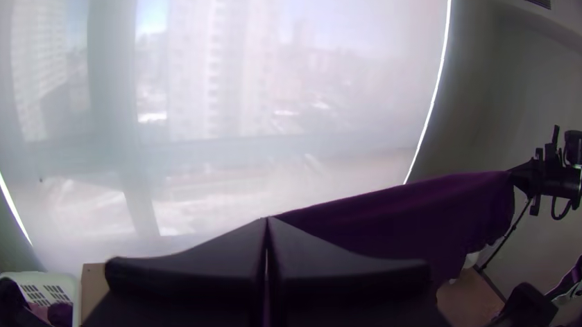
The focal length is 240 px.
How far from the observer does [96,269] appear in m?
0.443

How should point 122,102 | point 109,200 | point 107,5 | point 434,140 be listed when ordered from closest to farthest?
point 107,5 < point 122,102 < point 109,200 < point 434,140

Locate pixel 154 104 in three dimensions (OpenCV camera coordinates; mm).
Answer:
(-370, -164, 564)

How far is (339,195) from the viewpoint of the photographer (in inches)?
42.16

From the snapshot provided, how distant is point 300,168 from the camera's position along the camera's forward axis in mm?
904

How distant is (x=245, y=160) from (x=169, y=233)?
16.43 inches

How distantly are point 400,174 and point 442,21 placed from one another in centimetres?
83.7

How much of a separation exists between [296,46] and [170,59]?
36.2cm

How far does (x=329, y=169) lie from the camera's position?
97.0cm

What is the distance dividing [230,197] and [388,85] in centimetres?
75.7

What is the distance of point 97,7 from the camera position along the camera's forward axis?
34.5 cm

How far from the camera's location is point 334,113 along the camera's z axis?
2.749 feet

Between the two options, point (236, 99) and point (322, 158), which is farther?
point (322, 158)

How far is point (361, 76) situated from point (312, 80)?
20.6 cm

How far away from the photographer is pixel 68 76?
39.0cm

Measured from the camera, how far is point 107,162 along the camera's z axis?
0.568m

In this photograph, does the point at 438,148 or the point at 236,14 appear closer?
the point at 236,14

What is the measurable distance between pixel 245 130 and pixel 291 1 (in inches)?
16.62

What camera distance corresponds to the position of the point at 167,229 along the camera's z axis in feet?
2.594

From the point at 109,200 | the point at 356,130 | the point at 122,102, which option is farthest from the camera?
the point at 356,130

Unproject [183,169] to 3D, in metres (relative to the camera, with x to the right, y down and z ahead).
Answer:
(-0.342, 0.019, 0.710)

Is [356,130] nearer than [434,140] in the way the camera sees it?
Yes

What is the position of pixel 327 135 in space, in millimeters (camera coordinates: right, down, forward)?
(137, -103, 876)
